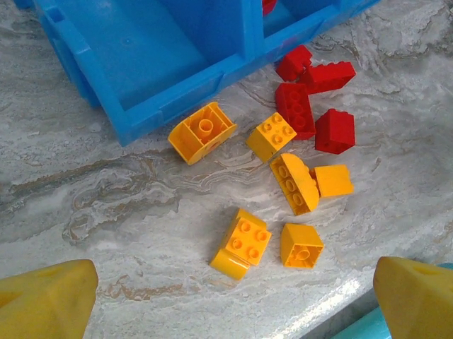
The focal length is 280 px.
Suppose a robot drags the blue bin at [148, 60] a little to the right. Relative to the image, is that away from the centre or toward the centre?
toward the centre
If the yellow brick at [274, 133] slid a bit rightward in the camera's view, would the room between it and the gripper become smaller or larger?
larger
